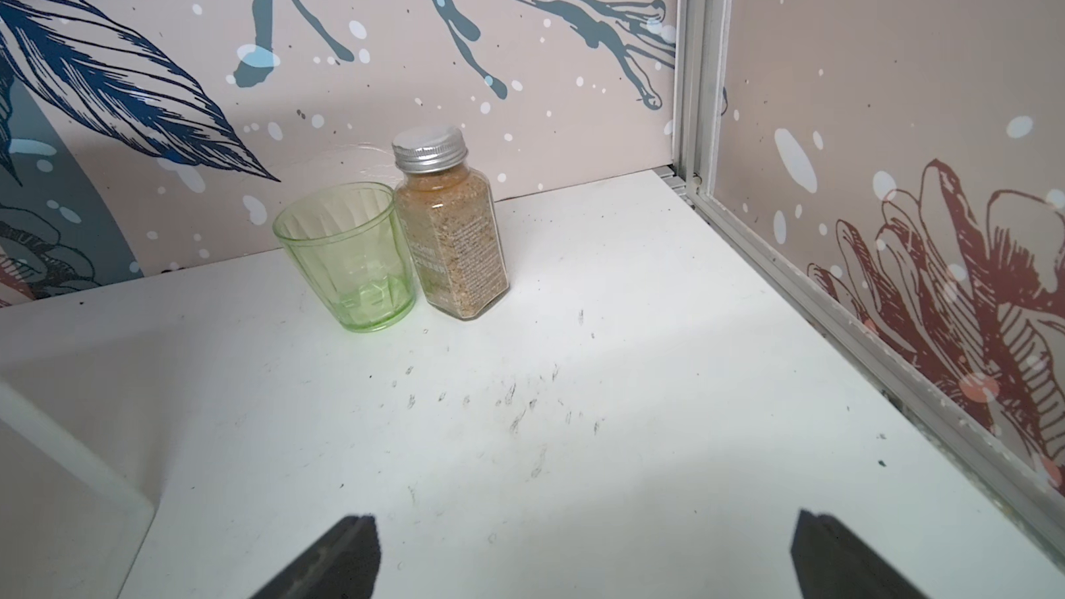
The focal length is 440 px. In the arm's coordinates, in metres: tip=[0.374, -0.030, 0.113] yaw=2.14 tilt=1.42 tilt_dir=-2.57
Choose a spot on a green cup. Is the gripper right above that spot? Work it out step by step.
Green cup: at (359, 248)
Where the gripper would land: below the image
Error right in the image ≈ -0.141 m
Error up in the image ≈ 0.188 m
Image right, in the arm's axes = (cos(yaw), sin(yaw)) = (cos(2.14), sin(2.14)) = (-0.539, 0.842)
Image up, in the arm's axes = (-sin(yaw), cos(yaw)) = (-0.842, -0.539)
Move = error right × image right + error up × image up = -0.141 × (-0.539, 0.842) + 0.188 × (-0.842, -0.539) = (-0.082, -0.220) m
Goal = tip + move = (0.374, -0.030) + (-0.082, -0.220) = (0.292, -0.250) m
Length of the move = √((-0.082)² + (-0.220)²) = 0.235 m
Lined up (within 0.02 m)? 0.235 ≥ 0.02, so no
